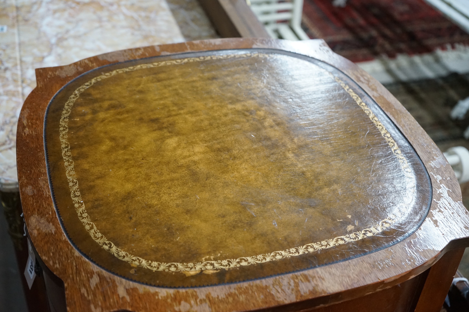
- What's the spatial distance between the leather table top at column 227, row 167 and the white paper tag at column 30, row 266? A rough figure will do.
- around 25 centimeters
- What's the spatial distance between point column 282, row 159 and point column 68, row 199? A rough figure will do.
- around 23 centimeters
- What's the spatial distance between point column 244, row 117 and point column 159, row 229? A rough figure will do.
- around 20 centimeters
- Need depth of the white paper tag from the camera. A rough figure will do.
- around 75 centimeters
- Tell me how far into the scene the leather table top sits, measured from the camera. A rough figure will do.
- around 73 centimeters
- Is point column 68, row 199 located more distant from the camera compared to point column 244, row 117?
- no
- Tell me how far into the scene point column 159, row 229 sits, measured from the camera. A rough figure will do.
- around 67 centimeters
